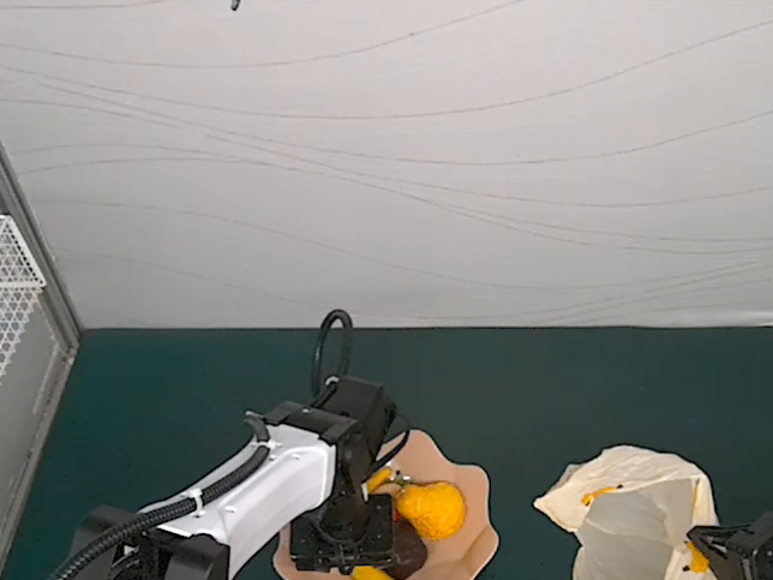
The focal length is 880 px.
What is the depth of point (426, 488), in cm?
98.4
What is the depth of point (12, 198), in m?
1.075
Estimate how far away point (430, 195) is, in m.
1.111
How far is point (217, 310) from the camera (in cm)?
124.3
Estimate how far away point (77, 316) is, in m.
1.246
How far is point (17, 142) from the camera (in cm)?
104.5
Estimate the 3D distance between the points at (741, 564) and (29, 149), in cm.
93.0
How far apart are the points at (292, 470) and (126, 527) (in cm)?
15.5
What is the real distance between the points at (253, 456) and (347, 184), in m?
0.552
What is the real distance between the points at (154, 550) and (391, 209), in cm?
67.2
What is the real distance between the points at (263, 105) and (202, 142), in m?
0.097
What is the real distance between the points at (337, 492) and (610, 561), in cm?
38.7
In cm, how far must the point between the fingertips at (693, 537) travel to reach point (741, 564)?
10.0
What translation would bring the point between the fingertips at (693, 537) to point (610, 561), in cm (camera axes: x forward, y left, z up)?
19.5, 4.0, -5.5
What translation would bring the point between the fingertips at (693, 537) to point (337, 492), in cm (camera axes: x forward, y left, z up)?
-6.5, 30.9, 4.6
